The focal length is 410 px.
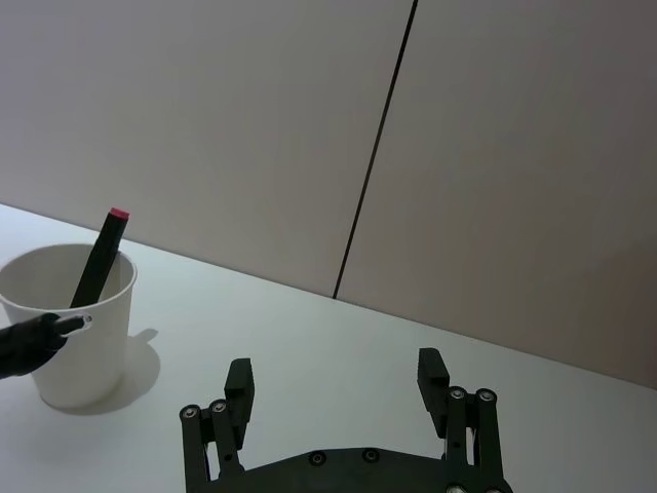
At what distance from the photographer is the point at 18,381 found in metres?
0.336

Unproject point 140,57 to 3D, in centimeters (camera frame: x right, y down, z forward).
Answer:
(-19.7, -20.2, 42.6)

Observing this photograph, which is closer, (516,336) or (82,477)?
(82,477)

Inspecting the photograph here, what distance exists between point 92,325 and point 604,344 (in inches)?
21.19

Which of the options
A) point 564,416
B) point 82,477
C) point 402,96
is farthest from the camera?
point 564,416

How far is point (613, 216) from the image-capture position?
40.3 centimetres

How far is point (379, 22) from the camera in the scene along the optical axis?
0.369 metres

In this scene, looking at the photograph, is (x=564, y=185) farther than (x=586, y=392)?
No

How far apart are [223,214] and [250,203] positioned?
0.134ft

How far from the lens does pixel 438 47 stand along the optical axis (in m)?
0.368

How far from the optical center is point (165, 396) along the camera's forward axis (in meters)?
0.357

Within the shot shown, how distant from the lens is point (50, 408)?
32.5 cm

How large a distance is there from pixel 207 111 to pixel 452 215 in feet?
0.950

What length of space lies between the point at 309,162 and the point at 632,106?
0.306 m

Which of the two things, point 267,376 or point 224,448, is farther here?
point 267,376

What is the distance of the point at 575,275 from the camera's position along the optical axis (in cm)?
44.4

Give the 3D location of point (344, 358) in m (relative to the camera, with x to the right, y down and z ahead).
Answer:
(0.021, 0.123, 0.443)

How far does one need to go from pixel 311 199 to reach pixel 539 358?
0.351m

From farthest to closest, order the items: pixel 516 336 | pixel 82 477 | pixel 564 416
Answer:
pixel 516 336, pixel 564 416, pixel 82 477

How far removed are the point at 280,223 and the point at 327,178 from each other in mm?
84

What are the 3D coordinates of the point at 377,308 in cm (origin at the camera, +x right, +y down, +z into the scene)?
(6.6, 7.9, 52.0)

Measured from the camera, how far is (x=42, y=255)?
311 mm

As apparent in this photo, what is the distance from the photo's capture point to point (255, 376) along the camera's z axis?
15.67 inches
